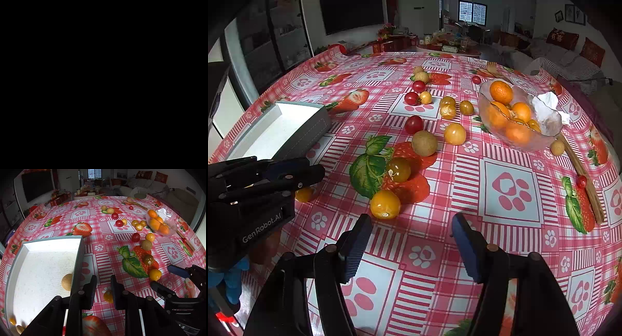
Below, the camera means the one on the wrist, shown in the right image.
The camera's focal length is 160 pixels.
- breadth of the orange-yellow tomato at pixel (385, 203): 2.4 centimeters
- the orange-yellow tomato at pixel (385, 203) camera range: 11.5 centimeters
